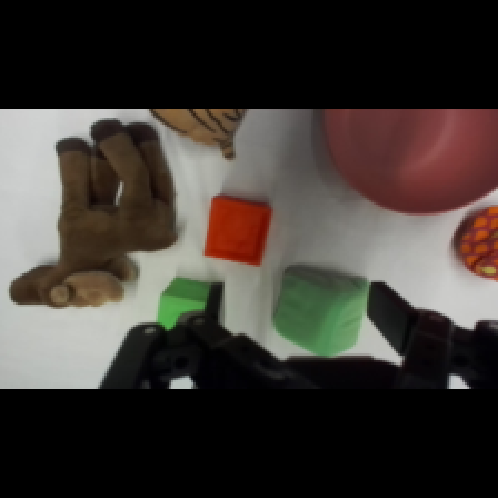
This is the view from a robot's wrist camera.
Horizontally, relative to the pale green wedge-shaped block at x=321, y=310, is the smooth salmon-pink bowl at x=414, y=156 left or right in the picture?
Answer: Right
Does the red cube at x=238, y=230 measure more than 2cm in width? Return a boolean.
Answer: True
Moving the red cube at x=238, y=230 toward the pale green wedge-shaped block at x=321, y=310: up or down, as seen in the picture?
Answer: Down
Which way, left or right, should the small bright green cube at x=185, y=301 be dragged across the image to reach the smooth salmon-pink bowl at x=414, y=156?
Answer: Right
right or left: where does the brown plush toy have to go to get to the smooth salmon-pink bowl at x=414, y=156?
Answer: Right
To reach the red cube at x=238, y=230, which way would the brown plush toy need to slide across the image, right or left?
Answer: Right
Considering only the image's vertical axis, to reach the smooth salmon-pink bowl at x=414, y=156, which way does the pale green wedge-shaped block at x=321, y=310 need to move?
Answer: Up
